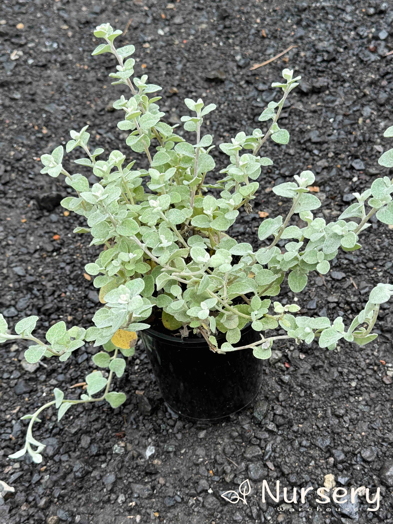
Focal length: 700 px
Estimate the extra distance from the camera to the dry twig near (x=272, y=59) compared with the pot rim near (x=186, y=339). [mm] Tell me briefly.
By about 449 millimeters.
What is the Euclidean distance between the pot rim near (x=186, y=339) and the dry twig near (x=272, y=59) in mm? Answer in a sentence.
It's about 628 millimeters.
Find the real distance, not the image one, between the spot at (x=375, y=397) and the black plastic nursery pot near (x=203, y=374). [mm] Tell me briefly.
Approximately 223 millimeters.
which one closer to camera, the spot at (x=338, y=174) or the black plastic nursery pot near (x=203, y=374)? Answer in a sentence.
It's the black plastic nursery pot near (x=203, y=374).
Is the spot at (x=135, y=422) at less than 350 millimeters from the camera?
No.
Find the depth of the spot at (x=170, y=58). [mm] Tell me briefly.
1200 millimeters or so.
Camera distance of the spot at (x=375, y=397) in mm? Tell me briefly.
Close to 847 millimeters.
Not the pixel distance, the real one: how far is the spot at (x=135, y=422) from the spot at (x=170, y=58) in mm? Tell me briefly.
Roughly 638 millimeters in a straight line.
